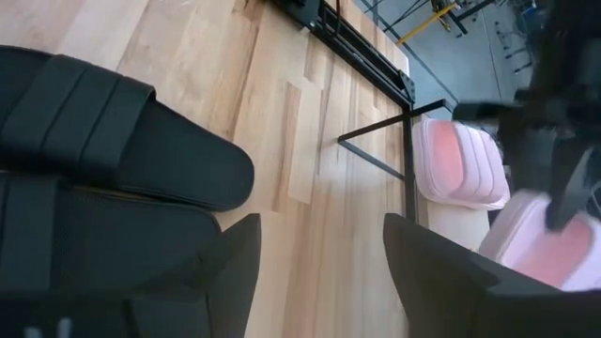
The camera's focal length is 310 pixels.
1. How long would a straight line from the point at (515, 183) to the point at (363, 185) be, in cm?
about 28.4 centimeters
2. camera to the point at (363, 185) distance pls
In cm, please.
about 52.4 centimeters
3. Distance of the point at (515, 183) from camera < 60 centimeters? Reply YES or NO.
YES
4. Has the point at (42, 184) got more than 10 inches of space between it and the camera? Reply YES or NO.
NO
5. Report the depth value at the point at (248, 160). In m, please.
about 0.342 meters
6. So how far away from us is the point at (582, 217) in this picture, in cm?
about 23.4 centimeters
